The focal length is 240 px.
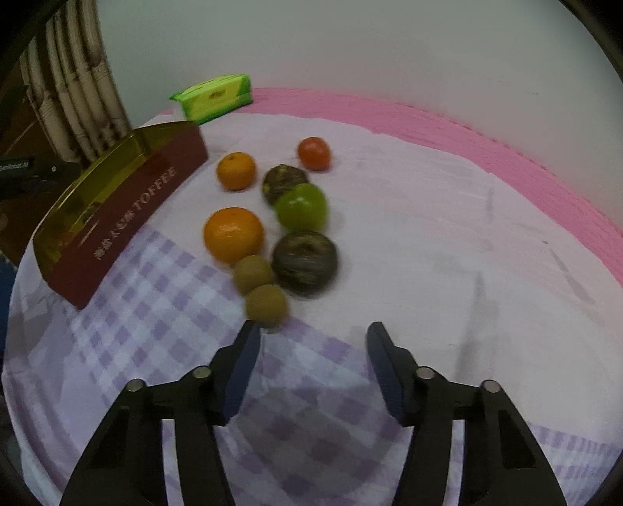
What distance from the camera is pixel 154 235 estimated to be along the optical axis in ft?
0.60

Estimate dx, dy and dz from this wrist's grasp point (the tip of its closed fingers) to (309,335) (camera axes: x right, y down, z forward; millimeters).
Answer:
(-3, 5, 6)

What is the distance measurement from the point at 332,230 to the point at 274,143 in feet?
0.51

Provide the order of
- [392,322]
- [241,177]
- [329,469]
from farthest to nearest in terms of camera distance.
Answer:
1. [241,177]
2. [392,322]
3. [329,469]

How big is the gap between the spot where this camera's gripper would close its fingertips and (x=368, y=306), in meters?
0.04

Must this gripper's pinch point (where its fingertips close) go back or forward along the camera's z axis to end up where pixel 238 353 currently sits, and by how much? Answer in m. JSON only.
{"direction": "back", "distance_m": 0.039}

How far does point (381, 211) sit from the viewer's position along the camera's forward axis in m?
0.19

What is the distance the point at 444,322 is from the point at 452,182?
0.16 m

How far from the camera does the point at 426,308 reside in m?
0.14

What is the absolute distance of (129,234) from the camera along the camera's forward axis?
181 mm

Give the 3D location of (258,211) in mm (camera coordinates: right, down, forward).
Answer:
(-45, -43, 193)

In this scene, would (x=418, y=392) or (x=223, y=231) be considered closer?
(x=418, y=392)

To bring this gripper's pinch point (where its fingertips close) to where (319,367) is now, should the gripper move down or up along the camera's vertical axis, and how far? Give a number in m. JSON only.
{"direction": "down", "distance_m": 0.021}

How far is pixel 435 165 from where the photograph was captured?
229 millimetres

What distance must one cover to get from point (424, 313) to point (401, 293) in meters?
0.02

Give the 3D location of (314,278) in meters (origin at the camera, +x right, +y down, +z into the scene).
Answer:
(0.001, 0.009, 0.138)

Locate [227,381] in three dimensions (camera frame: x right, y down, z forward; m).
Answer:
(-0.030, 0.041, 0.074)

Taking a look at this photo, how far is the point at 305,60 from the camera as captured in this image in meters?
0.34

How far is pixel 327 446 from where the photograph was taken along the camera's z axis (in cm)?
9.9

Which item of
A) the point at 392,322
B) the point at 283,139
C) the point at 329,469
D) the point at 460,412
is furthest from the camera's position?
the point at 283,139

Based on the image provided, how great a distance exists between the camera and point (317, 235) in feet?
0.48

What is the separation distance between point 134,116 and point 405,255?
1401 millimetres

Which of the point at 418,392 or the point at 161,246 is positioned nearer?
the point at 418,392

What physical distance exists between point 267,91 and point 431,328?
521 mm

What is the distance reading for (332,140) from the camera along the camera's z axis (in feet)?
0.85

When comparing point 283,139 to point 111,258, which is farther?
point 283,139

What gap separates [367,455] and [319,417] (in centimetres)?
3.5
